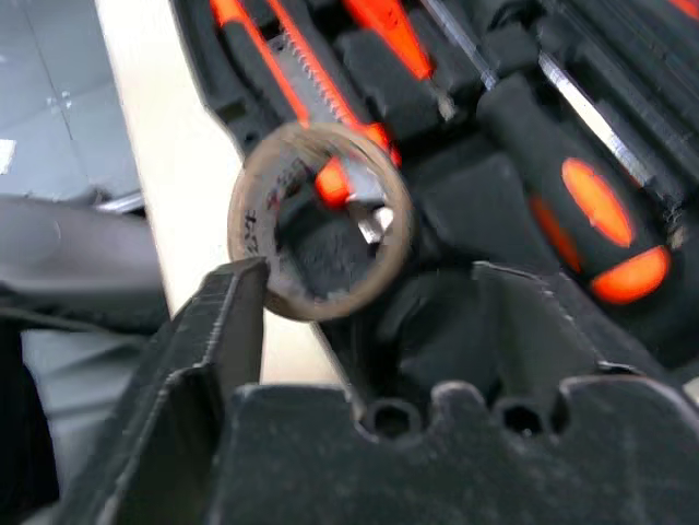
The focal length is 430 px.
- Find the depth of point (464, 184). Tell me briefly.
- Somewhere near 14.4 centimeters.
- Depth reading at point (130, 265)? Tell me briefly.
- 37.1 centimeters from the camera.
- how far away is point (240, 138) from the camera in this shot
Tell me briefly.
- It's about 15.0 centimeters away.
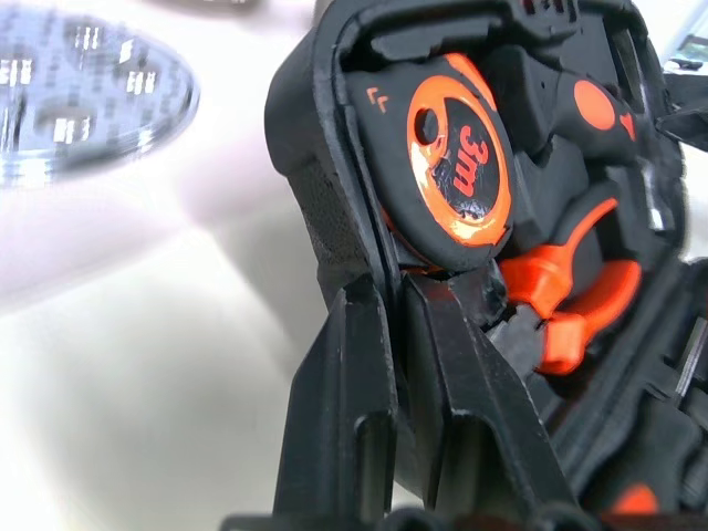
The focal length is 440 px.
- Find the depth of point (385, 256). Tell me briefly.
- Somewhere near 9.3 centimeters.
- Depth reading at point (568, 330)? Tell me briefly.
- 14.2 centimeters from the camera.
- how far away is point (655, 85) from the camera in this shot
Tell me briefly.
- It's about 21.9 centimeters away.
